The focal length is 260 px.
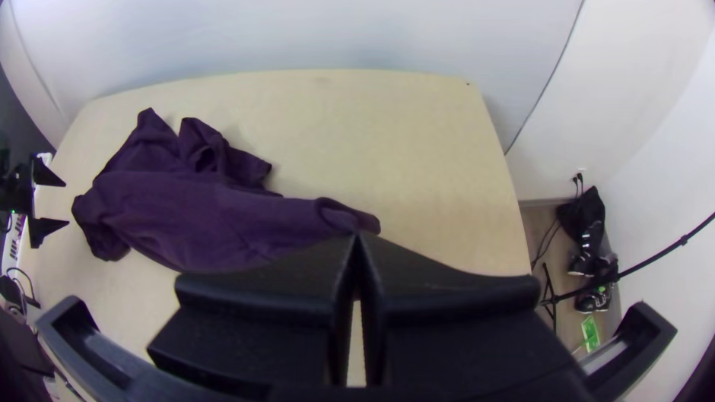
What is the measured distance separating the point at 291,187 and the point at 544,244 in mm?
1394

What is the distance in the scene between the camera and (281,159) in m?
0.363

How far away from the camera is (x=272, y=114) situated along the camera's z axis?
1.334ft

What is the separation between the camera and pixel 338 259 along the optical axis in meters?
0.069

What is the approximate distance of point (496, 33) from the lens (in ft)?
1.381

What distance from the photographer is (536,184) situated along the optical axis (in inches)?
39.20

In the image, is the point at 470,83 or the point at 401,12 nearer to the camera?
the point at 401,12

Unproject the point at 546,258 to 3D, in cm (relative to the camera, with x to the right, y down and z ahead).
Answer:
(100.7, 34.6, 111.5)

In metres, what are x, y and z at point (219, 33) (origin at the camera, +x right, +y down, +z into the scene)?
(-0.305, -0.352, 0.422)

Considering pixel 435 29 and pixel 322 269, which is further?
pixel 435 29

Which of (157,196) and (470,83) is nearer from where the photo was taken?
(157,196)

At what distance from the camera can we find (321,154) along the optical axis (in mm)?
368

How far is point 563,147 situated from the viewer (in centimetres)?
75.8

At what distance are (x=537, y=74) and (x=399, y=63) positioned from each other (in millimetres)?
379

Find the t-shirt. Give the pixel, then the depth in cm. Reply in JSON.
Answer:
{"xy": [192, 216], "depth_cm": 29.1}

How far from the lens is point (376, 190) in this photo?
0.342 metres

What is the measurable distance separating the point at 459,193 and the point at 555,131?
67.2 cm

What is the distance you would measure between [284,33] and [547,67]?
25.46 inches
